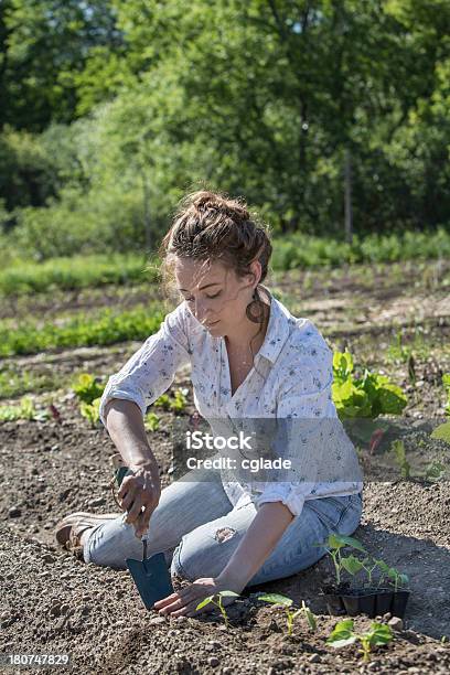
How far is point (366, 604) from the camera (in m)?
2.596
